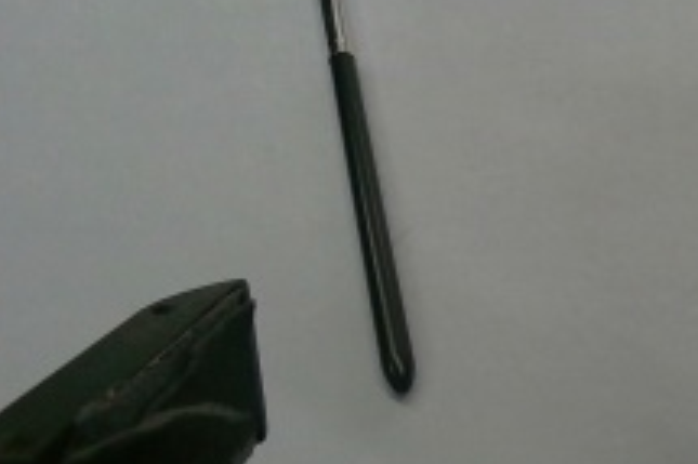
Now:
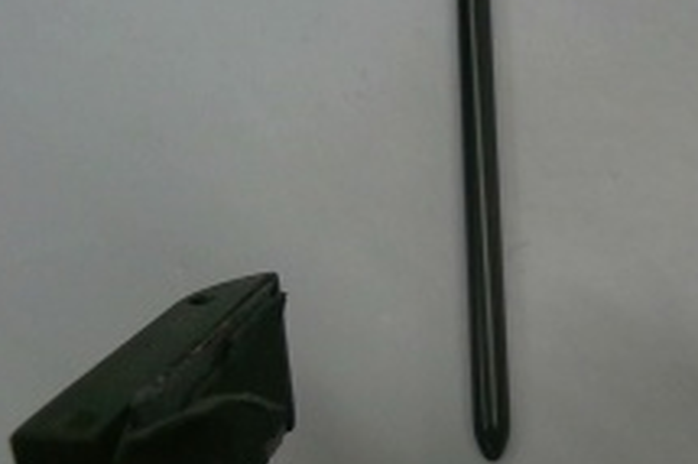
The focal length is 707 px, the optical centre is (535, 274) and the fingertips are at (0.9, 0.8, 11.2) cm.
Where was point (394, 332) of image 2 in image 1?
[309, 315]
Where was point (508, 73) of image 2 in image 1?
[378, 117]
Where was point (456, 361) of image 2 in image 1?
[363, 326]
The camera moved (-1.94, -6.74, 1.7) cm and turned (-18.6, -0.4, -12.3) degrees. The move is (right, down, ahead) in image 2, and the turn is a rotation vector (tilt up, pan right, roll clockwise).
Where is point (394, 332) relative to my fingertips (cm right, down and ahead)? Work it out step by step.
In image 1: (309, 315)
Lens distortion: small
Without the rotation = (309, 315) rotated by (18.6, 0.4, 12.3) degrees = (326, 31)
Shift in y = 31 - 332 = -301 px
Pixels from centre = 31 - 274 = -243 px
Depth = (focal length × move down - pixels from centre × move ahead) / shift = (707 × (-6.74) - (-243) × 1.7) / (-301) = (-4765.18 - (-413.1)) / (-301) = -4352.08 / (-301) = 14.5 cm
Right of the camera = (x - centre x) × depth / focal length = (394 - 535) × 14.5 / 707 = -2.9 cm
Down from the camera = (y - centre y) × depth / focal length = (332 - 274) × 14.5 / 707 = 1.2 cm
Offset = (right, down, depth) - fingertips = (-2.9, 1.2, 14.5) - (0.9, 0.8, 11.2) = (-3.8, 0.4, 3.3) cm
Would the fingertips close on that exact spot? no
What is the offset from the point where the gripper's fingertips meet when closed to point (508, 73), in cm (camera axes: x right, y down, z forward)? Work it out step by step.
In image 1: (378, 117)
Lens distortion: small
Without the rotation = (378, 117) rotated by (18.6, 0.4, 12.3) degrees = (430, -187)
Shift in y = -187 - 73 = -260 px
Pixels from centre = -187 - 274 = -461 px
Depth = (focal length × move down - pixels from centre × move ahead) / shift = (707 × (-6.74) - (-461) × 1.7) / (-260) = (-4765.18 - (-783.7)) / (-260) = -3981.48 / (-260) = 15.3 cm
Right of the camera = (x - centre x) × depth / focal length = (508 - 535) × 15.3 / 707 = -0.6 cm
Down from the camera = (y - centre y) × depth / focal length = (73 - 274) × 15.3 / 707 = -4.3 cm
Offset = (right, down, depth) - fingertips = (-0.6, -4.3, 15.3) - (0.9, 0.8, 11.2) = (-1.5, -5.1, 4.1) cm
Would the fingertips close on that exact spot? no
